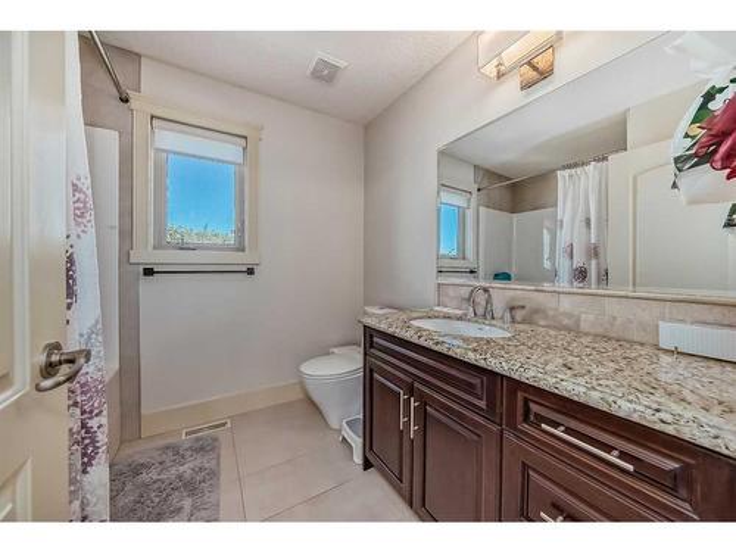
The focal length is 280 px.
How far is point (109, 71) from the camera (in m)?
1.558
